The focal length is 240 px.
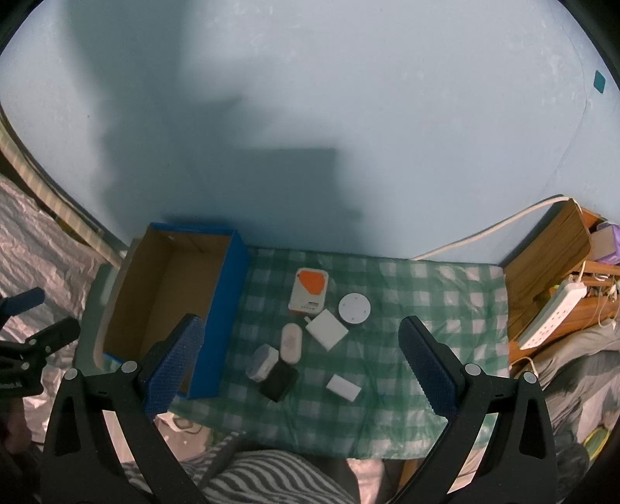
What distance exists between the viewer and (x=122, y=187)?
41.6 centimetres

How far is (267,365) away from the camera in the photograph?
372 millimetres

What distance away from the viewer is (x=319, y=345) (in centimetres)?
43.3

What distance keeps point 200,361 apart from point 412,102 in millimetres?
452

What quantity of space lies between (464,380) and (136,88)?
1.315 ft

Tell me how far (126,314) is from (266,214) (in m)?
0.363

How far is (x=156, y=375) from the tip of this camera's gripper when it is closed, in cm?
8.2

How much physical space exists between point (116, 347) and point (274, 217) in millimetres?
424

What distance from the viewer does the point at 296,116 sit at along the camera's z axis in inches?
9.65

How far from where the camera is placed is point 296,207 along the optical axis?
40.6 cm

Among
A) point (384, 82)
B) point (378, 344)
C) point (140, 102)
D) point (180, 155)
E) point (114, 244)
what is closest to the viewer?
point (384, 82)

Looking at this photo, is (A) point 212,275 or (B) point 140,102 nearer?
(B) point 140,102

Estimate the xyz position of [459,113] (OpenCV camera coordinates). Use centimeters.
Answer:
(17.9, -15.6, 19.3)

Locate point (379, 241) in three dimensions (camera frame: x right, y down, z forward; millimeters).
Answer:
(155, -23, 452)

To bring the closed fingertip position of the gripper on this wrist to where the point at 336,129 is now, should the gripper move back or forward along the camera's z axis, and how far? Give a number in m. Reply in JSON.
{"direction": "forward", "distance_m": 0.125}

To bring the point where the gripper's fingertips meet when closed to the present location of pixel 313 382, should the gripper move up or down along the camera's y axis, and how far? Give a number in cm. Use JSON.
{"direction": "down", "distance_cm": 19.9}

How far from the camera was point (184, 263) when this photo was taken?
0.537 meters

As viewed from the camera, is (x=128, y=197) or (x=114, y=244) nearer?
(x=128, y=197)

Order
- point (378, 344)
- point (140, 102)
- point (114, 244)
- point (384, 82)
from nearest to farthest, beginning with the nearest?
point (384, 82), point (140, 102), point (378, 344), point (114, 244)

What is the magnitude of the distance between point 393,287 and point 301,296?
0.189 m

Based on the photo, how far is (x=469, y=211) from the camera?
32.3 cm

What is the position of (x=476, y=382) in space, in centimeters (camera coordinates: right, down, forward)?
(6.0, 4.4, 5.6)

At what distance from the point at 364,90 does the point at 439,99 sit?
84mm

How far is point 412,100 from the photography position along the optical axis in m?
0.199

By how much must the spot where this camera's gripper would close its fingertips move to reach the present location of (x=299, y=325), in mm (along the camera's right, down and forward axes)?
(1, 102, 324)

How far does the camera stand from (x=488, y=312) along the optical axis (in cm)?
40.8

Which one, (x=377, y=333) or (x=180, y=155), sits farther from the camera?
(x=377, y=333)
